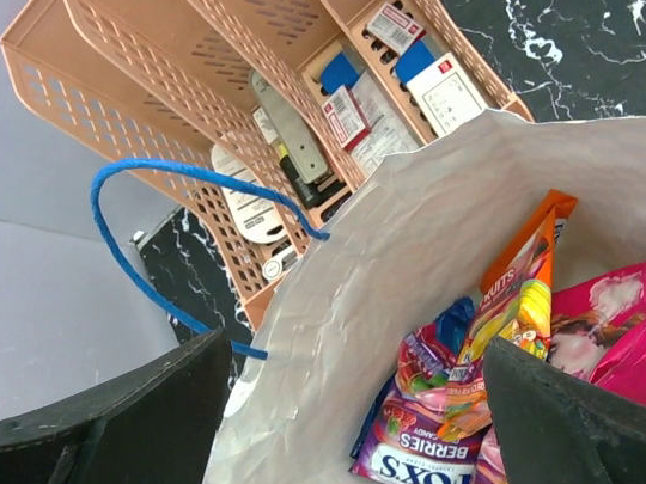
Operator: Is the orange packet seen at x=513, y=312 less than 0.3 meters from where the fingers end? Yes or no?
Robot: Yes
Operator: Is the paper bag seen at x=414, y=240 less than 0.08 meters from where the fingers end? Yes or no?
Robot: No
